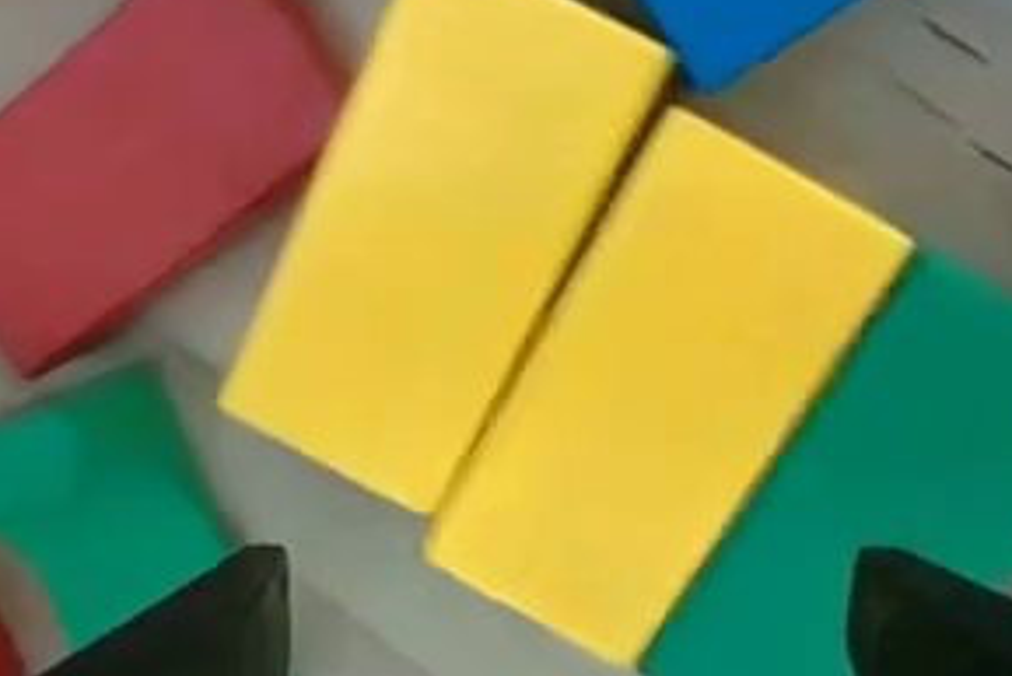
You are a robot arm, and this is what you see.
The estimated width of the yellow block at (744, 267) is 3 cm.
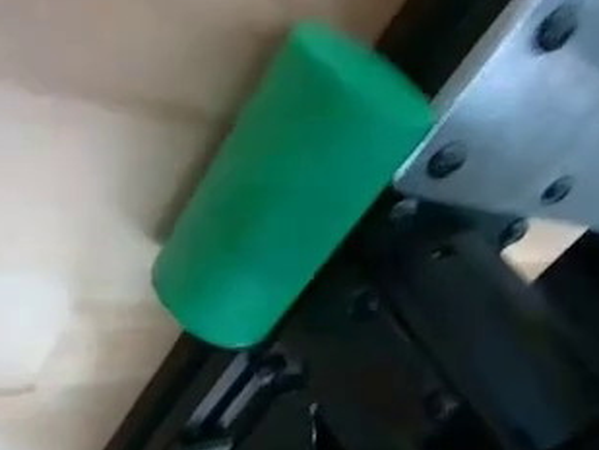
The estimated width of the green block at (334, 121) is 3 cm.
